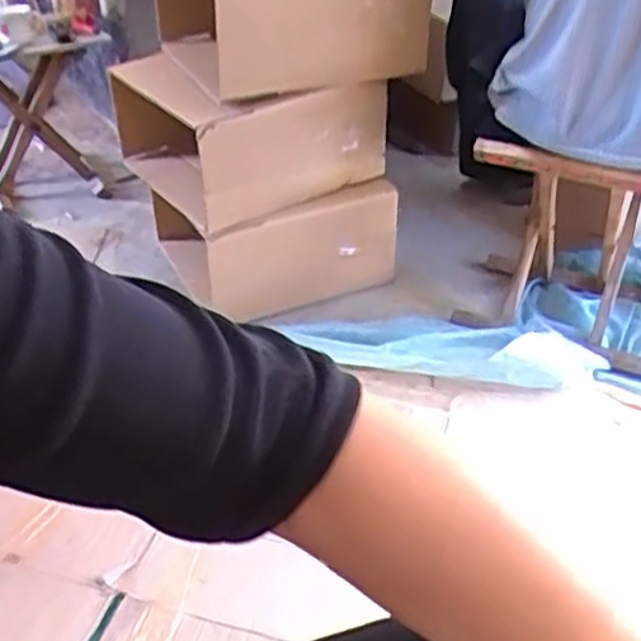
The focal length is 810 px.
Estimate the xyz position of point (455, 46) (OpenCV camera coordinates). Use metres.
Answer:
(0.267, -0.544, 1.616)

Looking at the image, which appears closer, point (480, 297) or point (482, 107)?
point (482, 107)

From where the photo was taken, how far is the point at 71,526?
97.5 centimetres

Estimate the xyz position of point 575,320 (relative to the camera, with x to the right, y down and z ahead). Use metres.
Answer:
(0.443, 0.000, 1.414)

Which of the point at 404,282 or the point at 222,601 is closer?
the point at 222,601

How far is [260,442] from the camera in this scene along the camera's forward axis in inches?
12.05

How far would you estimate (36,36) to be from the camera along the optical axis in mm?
1731

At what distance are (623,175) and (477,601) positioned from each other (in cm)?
98.7

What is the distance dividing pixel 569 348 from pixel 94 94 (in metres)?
1.83

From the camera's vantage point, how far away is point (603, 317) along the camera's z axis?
1376 millimetres

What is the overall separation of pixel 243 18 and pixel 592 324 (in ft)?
2.49

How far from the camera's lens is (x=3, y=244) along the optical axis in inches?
10.29

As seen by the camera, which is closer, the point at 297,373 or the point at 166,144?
the point at 297,373

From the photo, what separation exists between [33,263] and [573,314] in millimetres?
1277

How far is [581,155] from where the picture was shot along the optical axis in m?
1.18

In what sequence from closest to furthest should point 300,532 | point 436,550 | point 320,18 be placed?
point 436,550 → point 300,532 → point 320,18

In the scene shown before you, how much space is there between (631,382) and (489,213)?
2.256 feet

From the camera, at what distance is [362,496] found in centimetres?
31.4

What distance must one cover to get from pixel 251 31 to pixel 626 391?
0.79 meters

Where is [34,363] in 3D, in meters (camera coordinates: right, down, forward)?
(-0.092, 0.014, 0.260)

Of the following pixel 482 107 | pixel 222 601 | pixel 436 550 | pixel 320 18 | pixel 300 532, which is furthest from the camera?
pixel 482 107

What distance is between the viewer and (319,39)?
4.027 ft

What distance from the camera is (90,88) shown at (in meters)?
2.54
